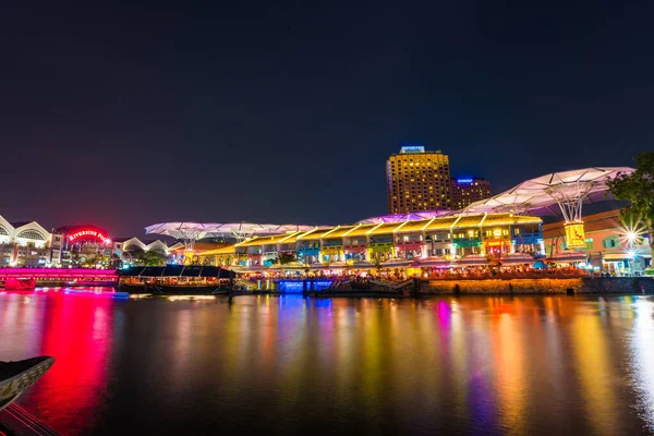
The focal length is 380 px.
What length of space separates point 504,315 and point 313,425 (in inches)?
913

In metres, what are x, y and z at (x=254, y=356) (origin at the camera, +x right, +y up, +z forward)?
(-2.76, -5.29, 14.61)

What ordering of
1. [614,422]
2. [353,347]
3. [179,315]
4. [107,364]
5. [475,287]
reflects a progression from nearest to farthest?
[614,422], [107,364], [353,347], [179,315], [475,287]

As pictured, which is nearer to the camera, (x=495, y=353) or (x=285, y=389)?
(x=285, y=389)

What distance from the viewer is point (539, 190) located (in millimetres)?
62938

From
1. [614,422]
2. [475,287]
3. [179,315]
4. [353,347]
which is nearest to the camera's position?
[614,422]

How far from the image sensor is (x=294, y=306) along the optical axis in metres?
40.5

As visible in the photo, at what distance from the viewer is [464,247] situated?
67250 millimetres

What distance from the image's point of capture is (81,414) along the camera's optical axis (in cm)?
850

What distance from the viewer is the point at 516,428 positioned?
7.32 metres

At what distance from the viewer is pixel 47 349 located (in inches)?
652

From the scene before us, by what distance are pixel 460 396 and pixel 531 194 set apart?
219 ft

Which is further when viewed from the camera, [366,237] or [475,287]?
[366,237]

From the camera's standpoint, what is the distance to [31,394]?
988cm

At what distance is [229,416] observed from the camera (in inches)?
327

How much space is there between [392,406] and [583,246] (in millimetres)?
64058

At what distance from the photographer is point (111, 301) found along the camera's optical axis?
1980 inches

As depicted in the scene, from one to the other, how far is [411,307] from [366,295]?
71.5 ft

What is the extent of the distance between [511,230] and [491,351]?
55.0m

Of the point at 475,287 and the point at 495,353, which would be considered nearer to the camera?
the point at 495,353

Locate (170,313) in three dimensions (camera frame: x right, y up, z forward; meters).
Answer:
(-13.58, -8.28, 33.34)

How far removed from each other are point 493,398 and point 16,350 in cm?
1889

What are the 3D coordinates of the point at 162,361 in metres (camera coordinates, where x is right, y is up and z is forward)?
(-5.96, -5.21, 13.96)
